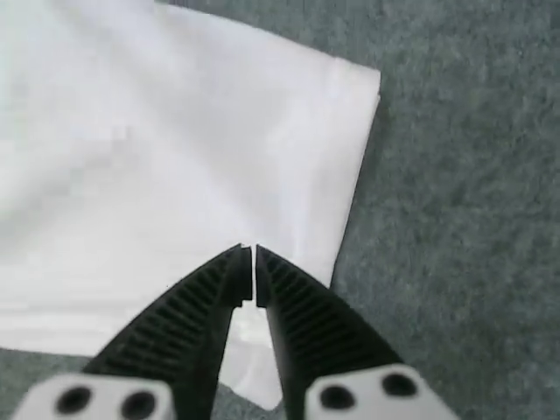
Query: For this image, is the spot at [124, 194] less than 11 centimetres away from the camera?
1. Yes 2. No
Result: 2.
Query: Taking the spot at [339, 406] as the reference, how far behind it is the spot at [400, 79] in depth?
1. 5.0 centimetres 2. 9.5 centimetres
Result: 2.
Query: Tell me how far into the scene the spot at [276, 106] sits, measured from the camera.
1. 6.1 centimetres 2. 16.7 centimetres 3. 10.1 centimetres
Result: 2.
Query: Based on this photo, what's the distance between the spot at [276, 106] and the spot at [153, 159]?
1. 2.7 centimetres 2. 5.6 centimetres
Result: 2.
